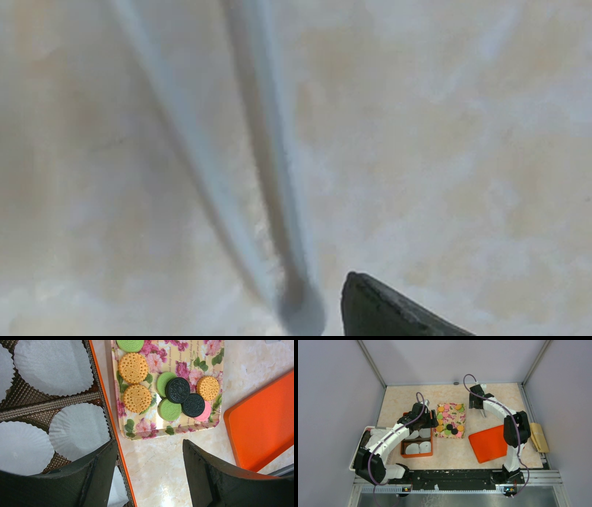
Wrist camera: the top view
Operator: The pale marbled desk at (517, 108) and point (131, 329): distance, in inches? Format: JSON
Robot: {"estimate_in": 6.7}
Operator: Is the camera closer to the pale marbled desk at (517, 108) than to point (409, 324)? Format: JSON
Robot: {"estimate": false}
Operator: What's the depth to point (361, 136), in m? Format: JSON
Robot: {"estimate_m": 0.246}
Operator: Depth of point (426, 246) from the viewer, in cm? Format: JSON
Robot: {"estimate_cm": 25.9}
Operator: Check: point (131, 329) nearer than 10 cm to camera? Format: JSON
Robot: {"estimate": false}
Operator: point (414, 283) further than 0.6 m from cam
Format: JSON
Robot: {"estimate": false}
